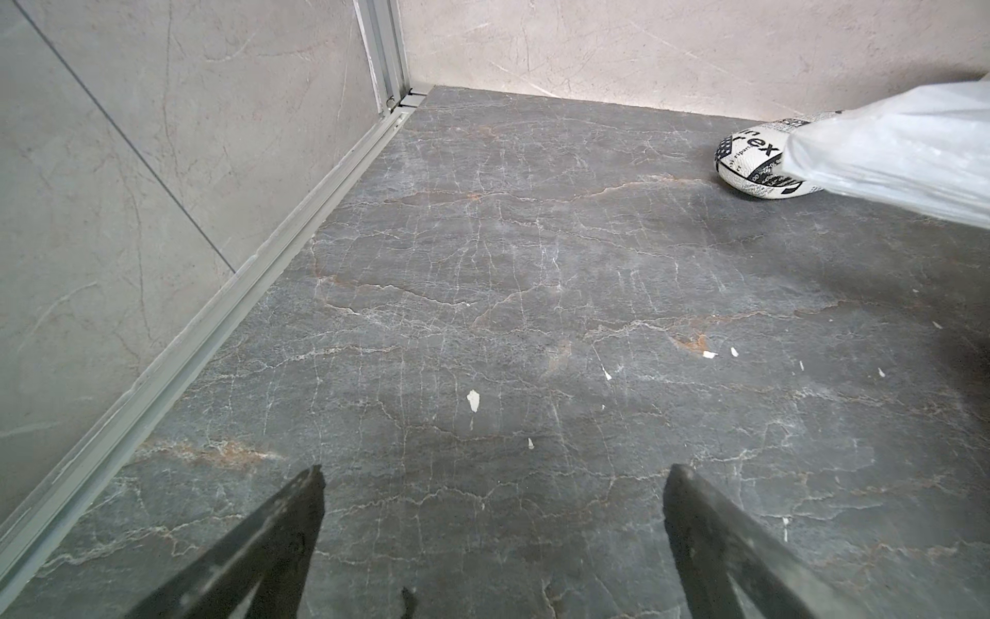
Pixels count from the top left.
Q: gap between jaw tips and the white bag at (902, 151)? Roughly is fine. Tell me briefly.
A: About 218 mm.
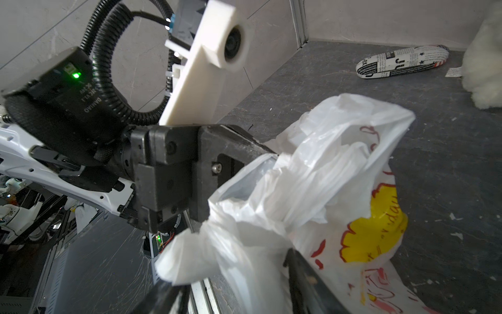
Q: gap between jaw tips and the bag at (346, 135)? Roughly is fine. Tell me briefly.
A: About 80 mm.
